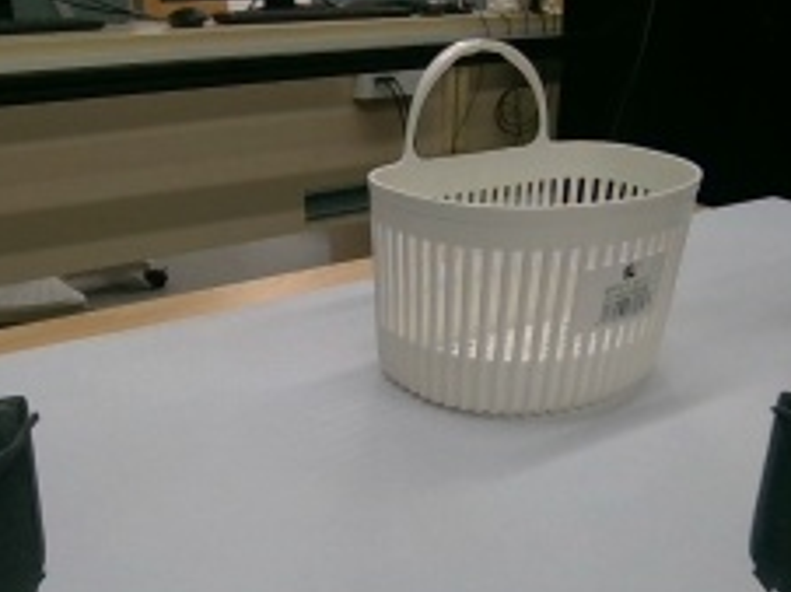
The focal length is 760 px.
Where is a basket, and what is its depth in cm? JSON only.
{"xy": [530, 232], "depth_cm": 30.7}
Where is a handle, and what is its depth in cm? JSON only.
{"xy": [467, 47], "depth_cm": 37.6}
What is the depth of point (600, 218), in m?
0.308
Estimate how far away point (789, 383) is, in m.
0.379
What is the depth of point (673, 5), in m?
1.401
